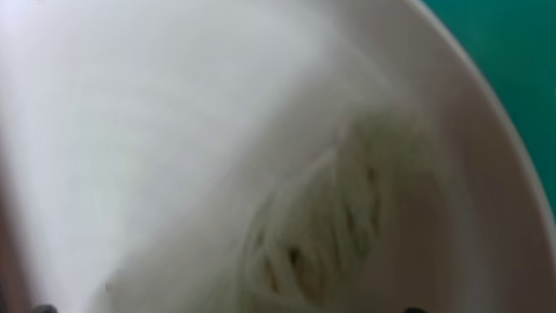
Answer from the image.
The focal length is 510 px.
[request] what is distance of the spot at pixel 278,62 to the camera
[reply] 109 mm
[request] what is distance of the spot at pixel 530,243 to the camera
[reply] 90 mm
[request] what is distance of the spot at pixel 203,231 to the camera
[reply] 115 mm
